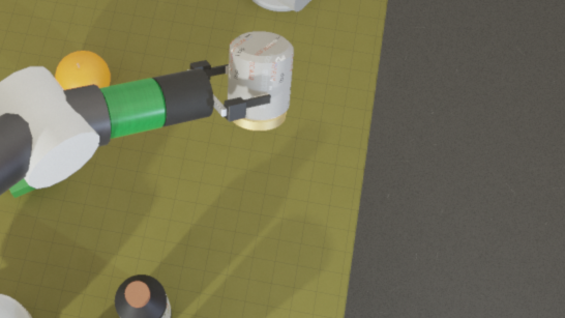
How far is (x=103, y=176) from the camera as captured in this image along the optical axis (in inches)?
51.29

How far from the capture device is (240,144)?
1.33 metres

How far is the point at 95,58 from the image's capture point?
129.6cm

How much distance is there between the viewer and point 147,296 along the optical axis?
110.7 cm

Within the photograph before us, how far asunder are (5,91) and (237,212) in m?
0.45

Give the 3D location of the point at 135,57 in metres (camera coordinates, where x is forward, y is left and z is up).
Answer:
(1.371, 0.227, 0.156)

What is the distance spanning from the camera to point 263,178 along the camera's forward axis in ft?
4.31

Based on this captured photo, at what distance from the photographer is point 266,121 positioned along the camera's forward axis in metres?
1.09

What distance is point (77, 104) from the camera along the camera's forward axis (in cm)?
96.6

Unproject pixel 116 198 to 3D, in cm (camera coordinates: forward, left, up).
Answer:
(129.2, 24.0, -5.7)

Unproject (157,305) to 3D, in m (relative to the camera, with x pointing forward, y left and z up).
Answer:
(1.135, 0.157, -0.184)

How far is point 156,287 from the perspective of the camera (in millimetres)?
1144

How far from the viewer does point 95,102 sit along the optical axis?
0.97 metres
